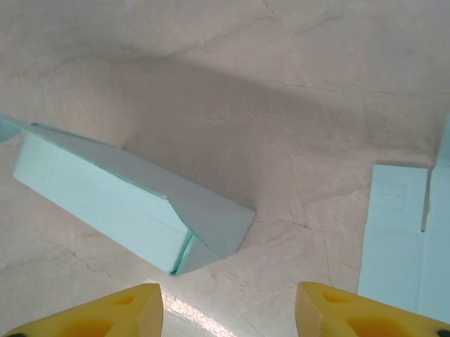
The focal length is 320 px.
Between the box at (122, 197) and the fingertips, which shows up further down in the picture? The fingertips are further down in the picture.
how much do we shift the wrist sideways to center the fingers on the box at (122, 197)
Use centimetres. Roughly 6.1 cm left for the box at (122, 197).
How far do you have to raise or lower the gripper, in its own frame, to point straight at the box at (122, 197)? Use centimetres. You'd move 2.1 cm down.
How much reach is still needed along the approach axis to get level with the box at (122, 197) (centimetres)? That'd be 9.6 cm.
